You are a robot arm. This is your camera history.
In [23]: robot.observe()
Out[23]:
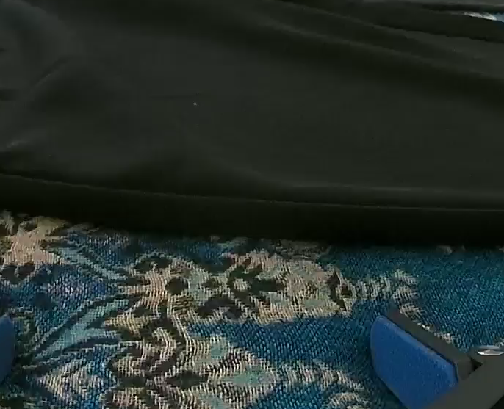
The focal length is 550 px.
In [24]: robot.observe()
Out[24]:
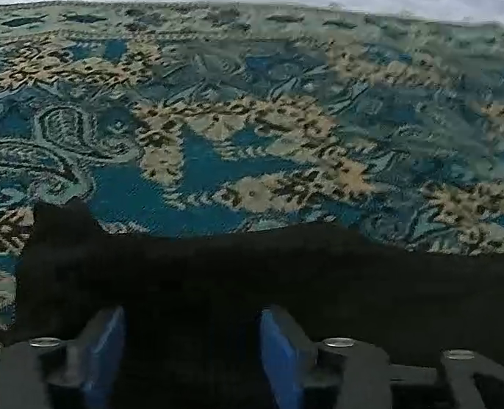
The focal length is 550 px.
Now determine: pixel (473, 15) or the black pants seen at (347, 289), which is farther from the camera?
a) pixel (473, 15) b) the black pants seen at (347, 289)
a) pixel (473, 15)
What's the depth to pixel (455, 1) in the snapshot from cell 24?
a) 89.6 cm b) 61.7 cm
b) 61.7 cm
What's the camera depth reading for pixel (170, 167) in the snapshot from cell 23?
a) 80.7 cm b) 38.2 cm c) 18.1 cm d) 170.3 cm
c) 18.1 cm
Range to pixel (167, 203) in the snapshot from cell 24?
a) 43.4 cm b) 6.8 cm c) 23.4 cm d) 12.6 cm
c) 23.4 cm
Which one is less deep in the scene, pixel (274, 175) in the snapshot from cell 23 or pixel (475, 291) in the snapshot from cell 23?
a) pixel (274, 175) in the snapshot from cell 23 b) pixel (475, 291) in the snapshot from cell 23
b) pixel (475, 291) in the snapshot from cell 23
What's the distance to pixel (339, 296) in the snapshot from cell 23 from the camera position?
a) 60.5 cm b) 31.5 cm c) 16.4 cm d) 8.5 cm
c) 16.4 cm
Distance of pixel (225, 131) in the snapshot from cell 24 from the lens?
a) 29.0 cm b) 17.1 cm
a) 29.0 cm
